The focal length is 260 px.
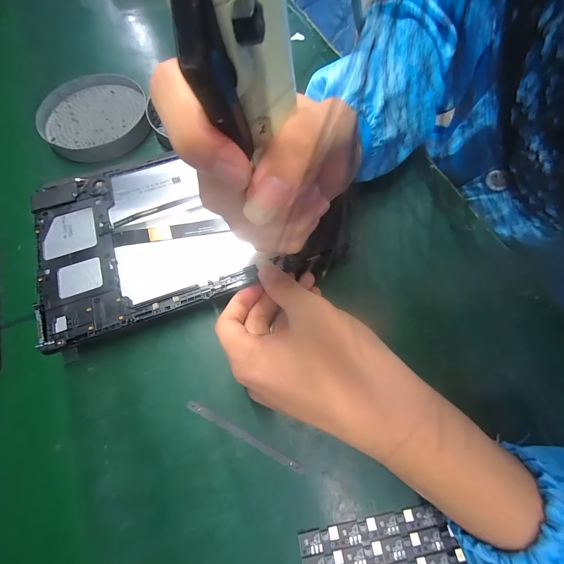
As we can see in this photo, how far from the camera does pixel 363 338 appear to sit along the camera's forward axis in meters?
0.14

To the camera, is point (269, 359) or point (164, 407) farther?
point (164, 407)

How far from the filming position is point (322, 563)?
16.0 cm

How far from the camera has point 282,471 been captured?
178mm

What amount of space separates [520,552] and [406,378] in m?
0.07

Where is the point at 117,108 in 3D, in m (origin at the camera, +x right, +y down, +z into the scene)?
(-0.188, -0.197, 0.293)

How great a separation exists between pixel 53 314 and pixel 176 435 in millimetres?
128

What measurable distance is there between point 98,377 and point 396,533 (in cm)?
23.6

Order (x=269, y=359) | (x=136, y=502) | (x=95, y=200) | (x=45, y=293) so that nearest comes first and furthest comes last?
(x=269, y=359)
(x=136, y=502)
(x=45, y=293)
(x=95, y=200)

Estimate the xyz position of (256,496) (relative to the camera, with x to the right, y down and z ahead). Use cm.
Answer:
(-1.7, 14.6, 17.5)

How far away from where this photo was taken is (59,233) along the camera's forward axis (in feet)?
0.72

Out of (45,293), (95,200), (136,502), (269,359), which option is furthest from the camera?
(95,200)

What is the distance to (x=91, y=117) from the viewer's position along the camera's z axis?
11.37 inches

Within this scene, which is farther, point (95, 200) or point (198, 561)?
point (95, 200)

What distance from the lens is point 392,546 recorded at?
0.16m

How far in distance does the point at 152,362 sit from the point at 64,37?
18.44 inches

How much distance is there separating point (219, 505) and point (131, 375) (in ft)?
0.37

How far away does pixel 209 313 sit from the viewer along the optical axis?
221mm

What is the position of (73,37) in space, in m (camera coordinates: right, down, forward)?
(-0.285, -0.335, 0.353)

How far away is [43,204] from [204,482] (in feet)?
0.86

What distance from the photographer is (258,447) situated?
0.18 m

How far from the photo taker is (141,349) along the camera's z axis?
0.21 meters

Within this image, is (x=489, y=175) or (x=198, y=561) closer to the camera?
(x=198, y=561)
